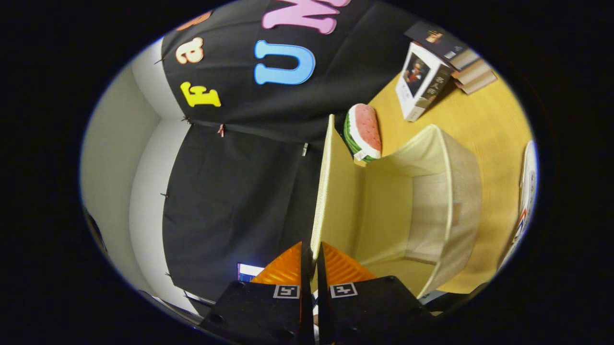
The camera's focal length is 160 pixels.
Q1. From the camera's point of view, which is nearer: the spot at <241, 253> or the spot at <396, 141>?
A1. The spot at <396, 141>.

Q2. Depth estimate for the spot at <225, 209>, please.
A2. Approx. 36.2in.

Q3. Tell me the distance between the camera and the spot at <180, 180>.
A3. Approx. 34.0in.

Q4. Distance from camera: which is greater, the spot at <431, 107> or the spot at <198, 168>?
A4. The spot at <198, 168>.

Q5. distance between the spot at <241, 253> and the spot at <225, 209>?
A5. Approx. 14.5in.

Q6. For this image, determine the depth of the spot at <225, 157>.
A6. Approx. 38.9in.

